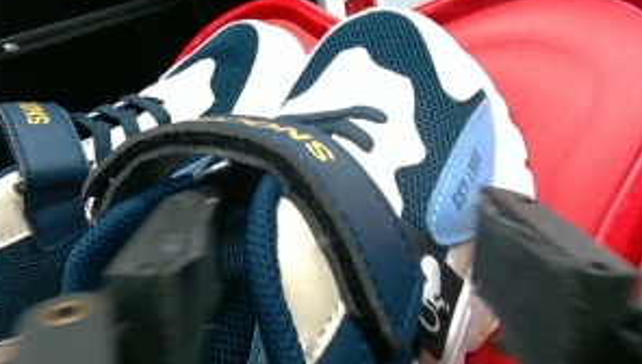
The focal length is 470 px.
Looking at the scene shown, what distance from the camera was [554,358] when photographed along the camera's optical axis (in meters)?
0.072

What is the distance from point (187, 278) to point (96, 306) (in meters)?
0.013

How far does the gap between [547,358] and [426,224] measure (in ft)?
0.115

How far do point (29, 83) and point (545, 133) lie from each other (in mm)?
1141

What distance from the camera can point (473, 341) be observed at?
5.23 inches

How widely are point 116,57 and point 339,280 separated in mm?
1270

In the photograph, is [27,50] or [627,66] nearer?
[627,66]

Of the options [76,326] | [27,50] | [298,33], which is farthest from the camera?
[27,50]

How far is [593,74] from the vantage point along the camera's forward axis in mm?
170

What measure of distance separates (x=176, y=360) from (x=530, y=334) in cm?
5.7

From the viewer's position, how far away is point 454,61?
152 millimetres

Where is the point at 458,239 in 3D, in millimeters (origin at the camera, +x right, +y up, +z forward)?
(29, -12, 102)

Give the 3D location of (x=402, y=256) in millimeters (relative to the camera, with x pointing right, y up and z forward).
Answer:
(16, -15, 96)

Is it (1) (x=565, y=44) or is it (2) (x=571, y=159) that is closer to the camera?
(2) (x=571, y=159)

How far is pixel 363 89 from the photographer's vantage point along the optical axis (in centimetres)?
15.0

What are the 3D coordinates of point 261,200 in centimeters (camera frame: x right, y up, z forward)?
(-1.1, -0.4, 8.9)

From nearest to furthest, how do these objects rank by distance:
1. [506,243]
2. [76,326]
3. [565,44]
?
1. [76,326]
2. [506,243]
3. [565,44]

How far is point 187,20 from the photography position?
4.360 ft

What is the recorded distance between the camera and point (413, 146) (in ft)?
0.424

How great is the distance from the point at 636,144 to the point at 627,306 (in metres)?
0.101

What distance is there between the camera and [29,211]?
0.152 m

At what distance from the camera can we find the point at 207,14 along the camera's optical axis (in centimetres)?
132.4

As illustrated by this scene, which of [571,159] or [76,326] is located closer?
[76,326]
